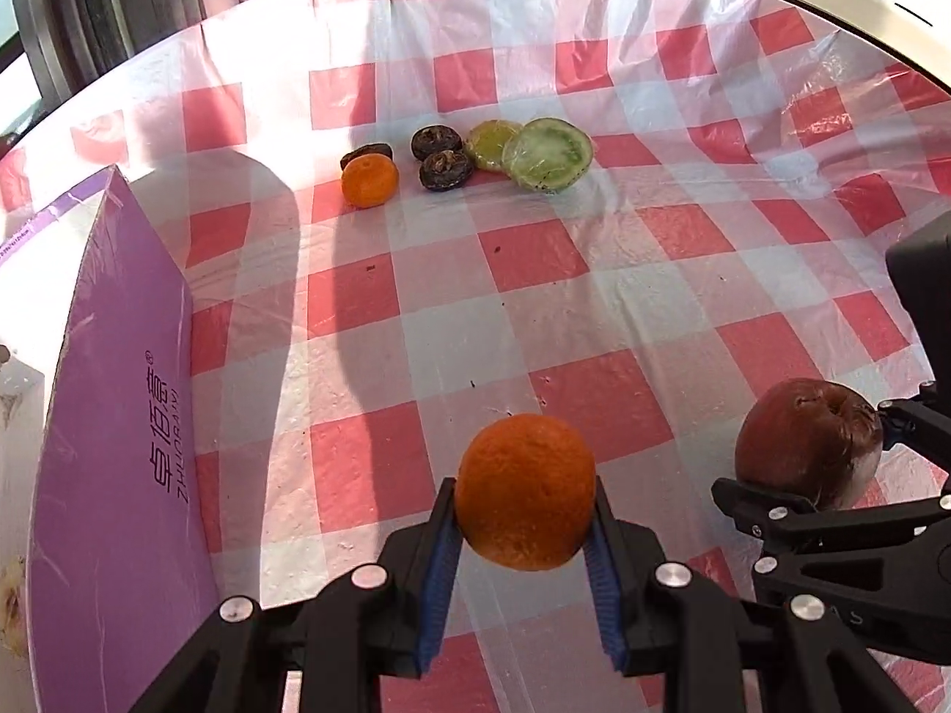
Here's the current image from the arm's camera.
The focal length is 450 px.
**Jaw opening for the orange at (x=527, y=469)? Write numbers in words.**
three centimetres

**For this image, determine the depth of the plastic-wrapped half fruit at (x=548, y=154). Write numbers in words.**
twenty-eight centimetres

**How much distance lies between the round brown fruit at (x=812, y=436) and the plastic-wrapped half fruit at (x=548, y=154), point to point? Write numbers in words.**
twenty-four centimetres

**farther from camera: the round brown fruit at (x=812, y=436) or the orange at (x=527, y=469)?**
the round brown fruit

